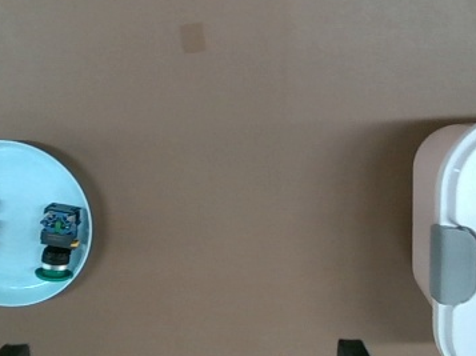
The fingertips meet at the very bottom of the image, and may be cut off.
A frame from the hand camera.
[request] Distance the end effector must still advance to draw level with the light blue plate @ (19, 178) in cm?
[reply] ~39.4 cm.
[request] Looking at the gripper, is the light blue plate @ (19, 178) off to its left or its right?
[reply] Left.
[request] For alignment with the light blue plate @ (19, 178), how much vertical motion in the tool frame does the gripper need in cm?
[reply] Up 0.4 cm.
